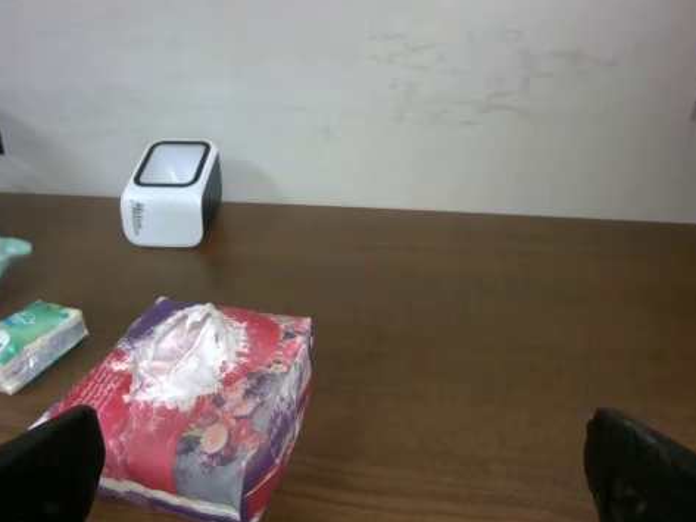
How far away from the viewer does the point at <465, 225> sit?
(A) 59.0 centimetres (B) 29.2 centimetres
(A) 59.0 centimetres
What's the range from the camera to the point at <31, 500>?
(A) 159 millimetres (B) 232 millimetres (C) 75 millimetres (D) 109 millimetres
(C) 75 millimetres
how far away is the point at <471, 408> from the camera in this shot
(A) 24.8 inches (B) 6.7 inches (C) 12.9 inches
(C) 12.9 inches
